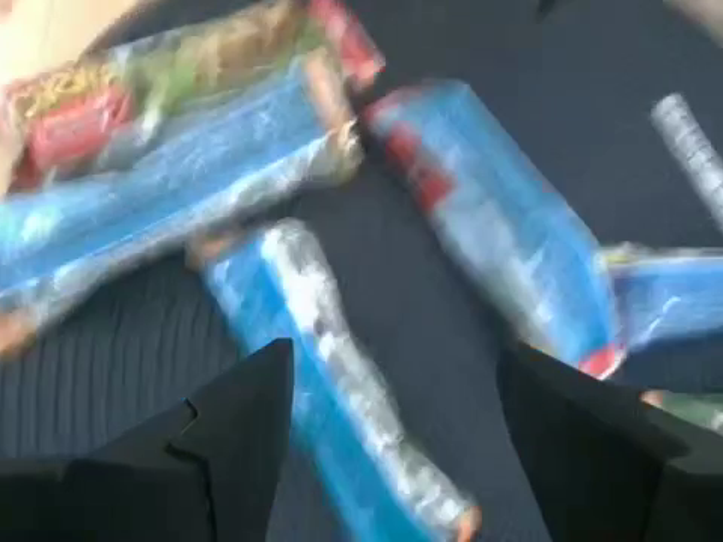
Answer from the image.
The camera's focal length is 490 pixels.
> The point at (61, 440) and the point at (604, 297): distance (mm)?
187 mm.
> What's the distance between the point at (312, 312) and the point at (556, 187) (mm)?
122 mm.
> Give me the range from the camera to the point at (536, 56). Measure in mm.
217 mm.
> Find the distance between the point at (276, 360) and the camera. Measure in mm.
91 mm.
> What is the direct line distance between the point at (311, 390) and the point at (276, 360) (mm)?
62 mm.
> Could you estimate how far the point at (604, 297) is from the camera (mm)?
173 mm.
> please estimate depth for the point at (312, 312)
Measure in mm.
152 mm.
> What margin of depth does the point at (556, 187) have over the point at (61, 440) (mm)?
57 mm.
